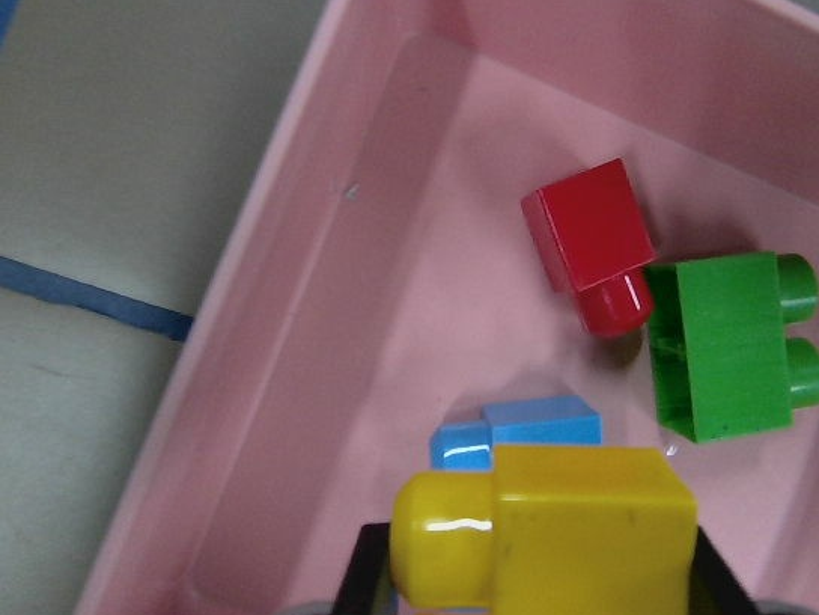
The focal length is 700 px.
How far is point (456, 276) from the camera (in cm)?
25.9
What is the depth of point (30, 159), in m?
0.24
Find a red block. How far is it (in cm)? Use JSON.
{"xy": [590, 238], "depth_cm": 23.4}
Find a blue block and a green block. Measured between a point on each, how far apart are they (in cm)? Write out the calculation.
Blue block: pixel (520, 431), depth ≈ 23.5 cm
Green block: pixel (730, 345), depth ≈ 24.0 cm
Gap in the image plane ≈ 7.8 cm
Depth gap = 24.0 − 23.5 = 0.5 cm
Straight-line distance = √(gap in the image plane² + depth gap²) = √(7.8² + 0.5²) = 7.8 cm
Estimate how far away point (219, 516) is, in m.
0.25
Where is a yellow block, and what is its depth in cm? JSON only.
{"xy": [550, 547], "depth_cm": 12.6}
